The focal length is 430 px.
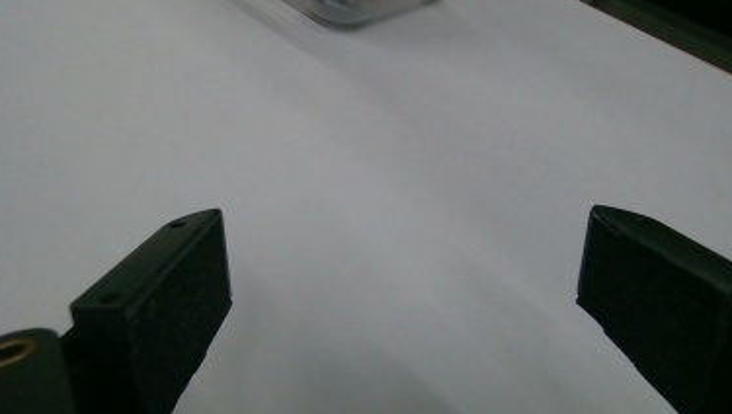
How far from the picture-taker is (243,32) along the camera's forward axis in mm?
235

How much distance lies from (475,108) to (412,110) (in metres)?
0.04

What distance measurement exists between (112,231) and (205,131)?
58 mm

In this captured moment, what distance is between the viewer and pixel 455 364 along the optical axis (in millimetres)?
137

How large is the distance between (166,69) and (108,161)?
0.06 m

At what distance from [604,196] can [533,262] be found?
0.07m

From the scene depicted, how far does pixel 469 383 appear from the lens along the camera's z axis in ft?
0.44

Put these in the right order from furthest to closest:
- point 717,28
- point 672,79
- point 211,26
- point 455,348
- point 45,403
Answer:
point 717,28 > point 672,79 > point 211,26 > point 455,348 > point 45,403

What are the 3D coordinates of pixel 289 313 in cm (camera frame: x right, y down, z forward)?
(-2.4, 3.4, 13.6)

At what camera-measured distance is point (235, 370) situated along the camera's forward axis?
12.2cm

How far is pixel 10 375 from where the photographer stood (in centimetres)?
5.4

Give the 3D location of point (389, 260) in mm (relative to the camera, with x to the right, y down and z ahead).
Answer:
(9, 20, 157)

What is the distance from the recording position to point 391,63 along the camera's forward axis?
246mm

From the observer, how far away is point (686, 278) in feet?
0.23

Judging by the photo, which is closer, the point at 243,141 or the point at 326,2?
the point at 243,141

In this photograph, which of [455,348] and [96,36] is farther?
[96,36]

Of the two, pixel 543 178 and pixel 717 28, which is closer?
pixel 543 178

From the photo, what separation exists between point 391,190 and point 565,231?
0.08 m

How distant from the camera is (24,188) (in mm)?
145

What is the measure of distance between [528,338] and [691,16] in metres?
2.00

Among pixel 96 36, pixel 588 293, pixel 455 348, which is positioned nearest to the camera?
pixel 588 293

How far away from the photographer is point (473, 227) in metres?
0.18

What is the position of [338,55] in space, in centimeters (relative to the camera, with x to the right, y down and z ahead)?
(-1.5, -8.6, 24.0)
